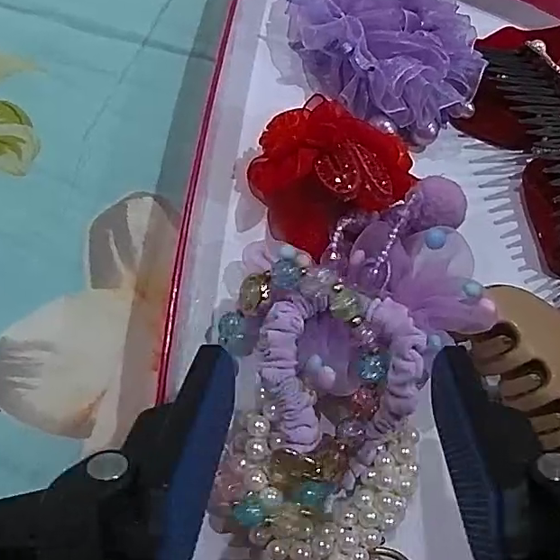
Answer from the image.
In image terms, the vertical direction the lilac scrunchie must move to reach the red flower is up.
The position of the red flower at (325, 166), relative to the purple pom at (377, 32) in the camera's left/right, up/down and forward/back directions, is 1.8 centimetres left, 5.2 centimetres down and 3.3 centimetres back.
